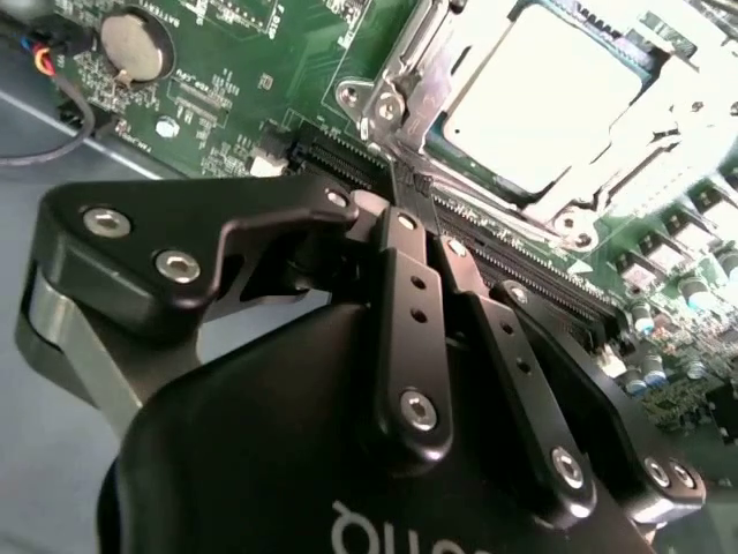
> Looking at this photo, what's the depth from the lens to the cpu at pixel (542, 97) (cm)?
I'd say 12.8 cm.
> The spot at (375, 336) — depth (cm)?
8.2 cm from the camera.
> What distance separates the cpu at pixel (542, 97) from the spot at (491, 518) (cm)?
Around 11.0 cm.
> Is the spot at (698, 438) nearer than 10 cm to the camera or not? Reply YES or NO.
NO
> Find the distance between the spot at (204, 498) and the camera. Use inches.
Somewhere near 2.1 in.
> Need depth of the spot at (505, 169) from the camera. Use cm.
Roughly 14.3 cm from the viewpoint.
